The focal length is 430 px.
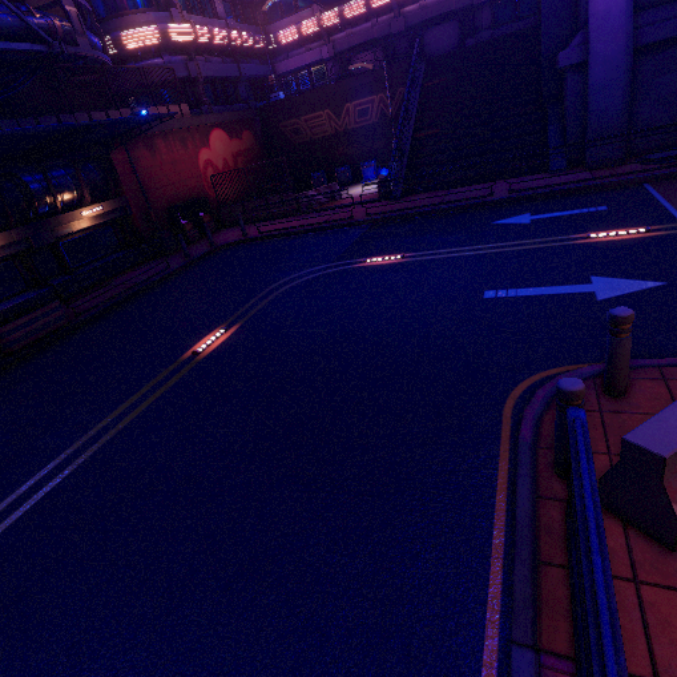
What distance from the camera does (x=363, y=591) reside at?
12.6 feet

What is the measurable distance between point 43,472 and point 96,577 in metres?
2.92

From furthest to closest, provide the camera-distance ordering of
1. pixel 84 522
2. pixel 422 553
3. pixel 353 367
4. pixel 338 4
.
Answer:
pixel 338 4 → pixel 353 367 → pixel 84 522 → pixel 422 553

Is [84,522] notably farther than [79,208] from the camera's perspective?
No

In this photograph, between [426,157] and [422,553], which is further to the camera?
[426,157]

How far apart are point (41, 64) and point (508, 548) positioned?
71.4 ft

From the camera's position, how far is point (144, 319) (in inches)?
496

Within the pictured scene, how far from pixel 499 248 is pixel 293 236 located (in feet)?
32.3

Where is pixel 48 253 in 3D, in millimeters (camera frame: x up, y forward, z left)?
(3466, 16611, 11869)

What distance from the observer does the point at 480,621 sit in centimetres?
346

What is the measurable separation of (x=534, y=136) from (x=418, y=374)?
54.6 feet

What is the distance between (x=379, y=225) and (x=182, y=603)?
48.7 feet

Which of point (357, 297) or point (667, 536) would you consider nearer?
point (667, 536)

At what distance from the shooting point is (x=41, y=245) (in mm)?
15865

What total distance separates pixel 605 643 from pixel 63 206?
21.3 meters

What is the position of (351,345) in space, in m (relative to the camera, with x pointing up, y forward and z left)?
(-0.14, 8.23, -0.23)

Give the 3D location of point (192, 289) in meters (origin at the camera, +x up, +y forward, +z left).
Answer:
(1.71, 14.55, 5.15)

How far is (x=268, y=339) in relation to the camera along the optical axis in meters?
9.30

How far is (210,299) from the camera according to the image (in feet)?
42.4

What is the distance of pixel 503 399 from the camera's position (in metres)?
5.89

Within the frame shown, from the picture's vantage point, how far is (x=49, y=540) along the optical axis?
202 inches

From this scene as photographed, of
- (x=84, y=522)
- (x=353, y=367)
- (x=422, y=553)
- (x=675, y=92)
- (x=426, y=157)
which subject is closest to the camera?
(x=422, y=553)

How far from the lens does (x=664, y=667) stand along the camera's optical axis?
287cm
